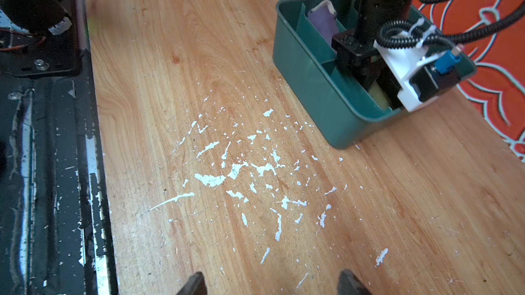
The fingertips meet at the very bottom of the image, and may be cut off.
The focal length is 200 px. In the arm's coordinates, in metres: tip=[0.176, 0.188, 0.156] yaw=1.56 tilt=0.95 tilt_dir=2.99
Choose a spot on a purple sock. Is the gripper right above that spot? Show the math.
Purple sock: pixel (322, 18)
Spot straight below the gripper: (246, 277)
Error right in the image: about 0.104 m
Error up in the image: about 0.375 m
Image right, in the arm's axes = (cos(yaw), sin(yaw)) = (cos(1.56), sin(1.56)) = (0.011, 1.000)
Image up, in the arm's axes = (-sin(yaw), cos(yaw)) = (-1.000, 0.011)
Move = error right * image right + error up * image up = 0.104 * (0.011, 1.000) + 0.375 * (-1.000, 0.011) = (-0.374, 0.108) m
New position = tip + move = (0.176, 0.188) + (-0.374, 0.108) = (-0.198, 0.296) m
Length of the move = sqrt((-0.374)^2 + 0.108^2) = 0.389 m
Lined up (within 0.02 m)? 0.389 >= 0.02, so no
